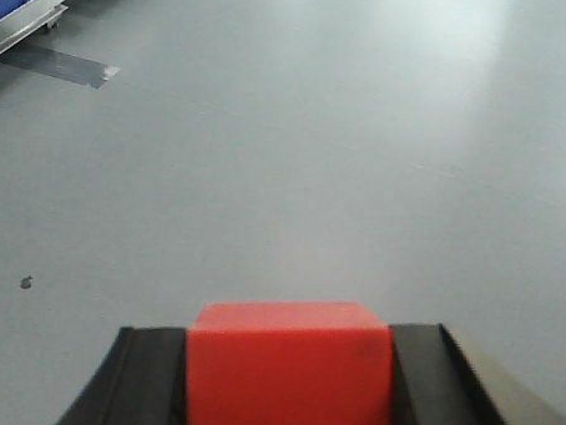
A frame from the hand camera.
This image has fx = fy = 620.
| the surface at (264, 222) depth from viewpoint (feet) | 5.0 |
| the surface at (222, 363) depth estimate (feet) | 0.3 |
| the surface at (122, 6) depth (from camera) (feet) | 7.6 |
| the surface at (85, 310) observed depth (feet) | 4.3 |
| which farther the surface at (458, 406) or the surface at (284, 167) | surface at (284, 167) |
